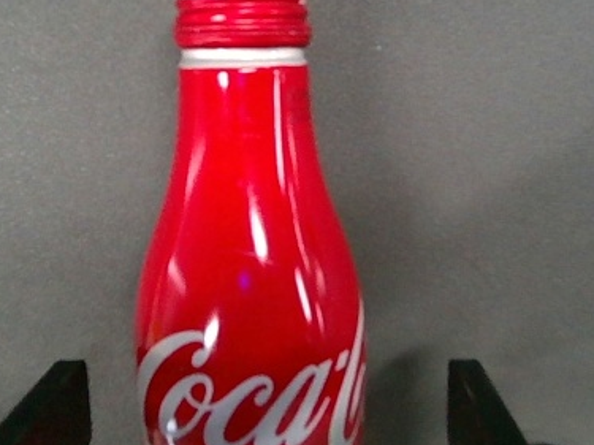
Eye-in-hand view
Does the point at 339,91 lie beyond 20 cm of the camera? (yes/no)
No
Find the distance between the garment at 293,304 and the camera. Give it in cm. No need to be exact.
No garment visible
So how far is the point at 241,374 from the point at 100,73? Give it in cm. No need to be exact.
8
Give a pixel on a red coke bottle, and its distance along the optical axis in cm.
254,306, 12 cm
